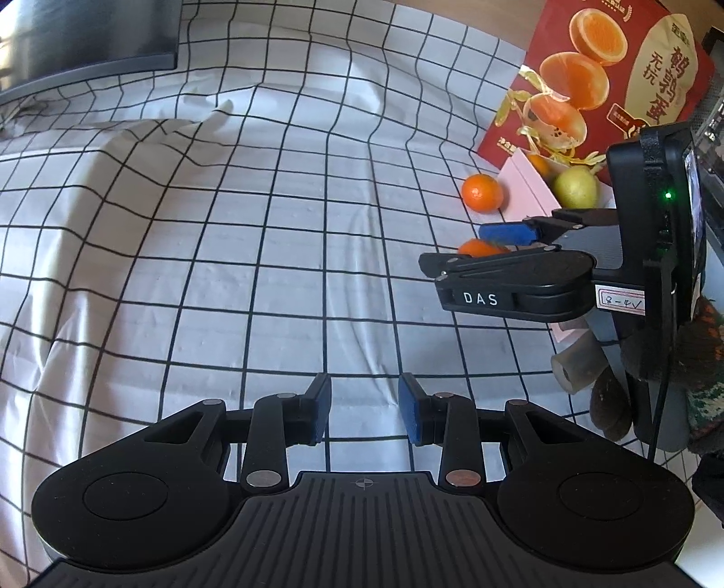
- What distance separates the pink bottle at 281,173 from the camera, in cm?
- pink bottle not found
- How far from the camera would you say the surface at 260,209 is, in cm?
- 25.7 centimeters
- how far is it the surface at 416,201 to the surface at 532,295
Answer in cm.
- 20.3 centimeters
